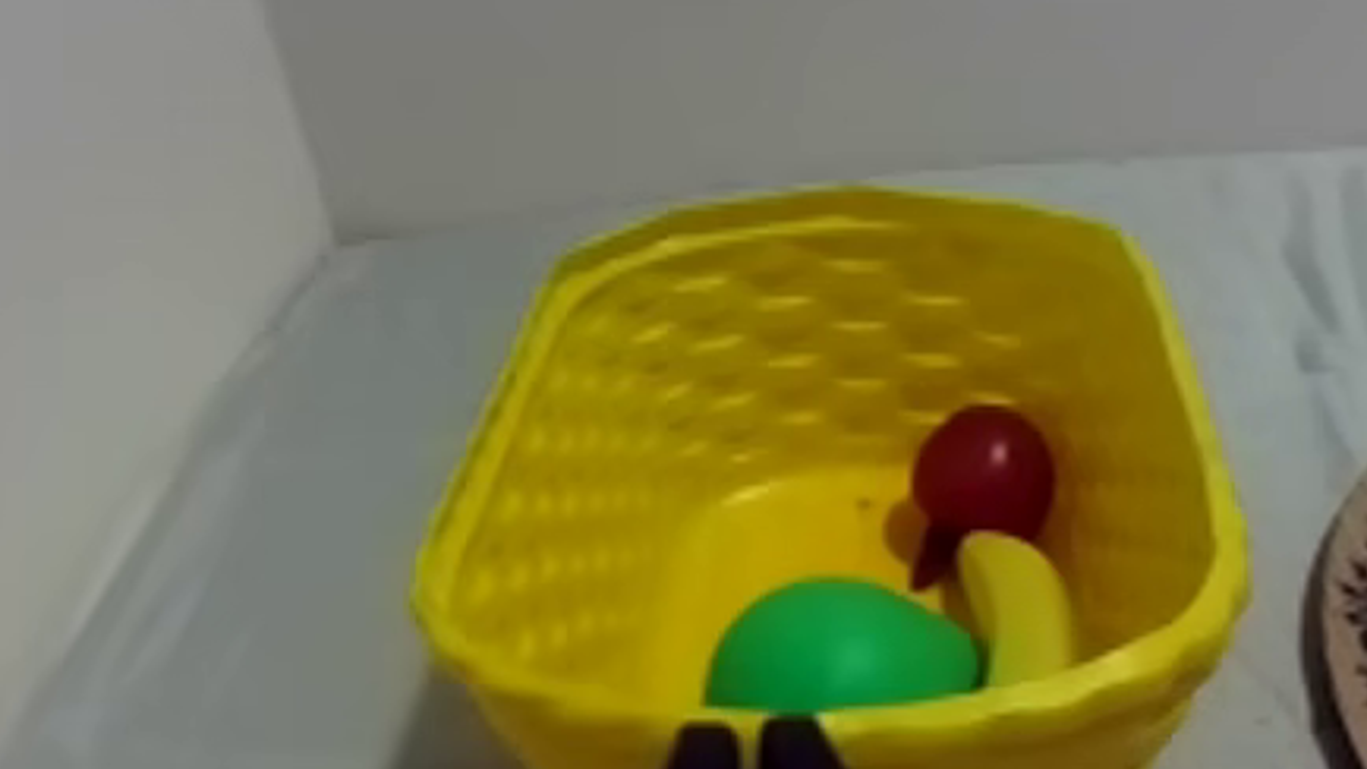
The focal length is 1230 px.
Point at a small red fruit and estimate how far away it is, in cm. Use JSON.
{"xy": [981, 468], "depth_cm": 39.0}
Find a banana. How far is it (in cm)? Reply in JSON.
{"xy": [1025, 609], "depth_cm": 33.7}
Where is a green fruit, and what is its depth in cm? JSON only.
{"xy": [833, 650], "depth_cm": 30.6}
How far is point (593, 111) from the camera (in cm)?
66.5
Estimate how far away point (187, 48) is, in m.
0.563
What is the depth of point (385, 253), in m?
0.709
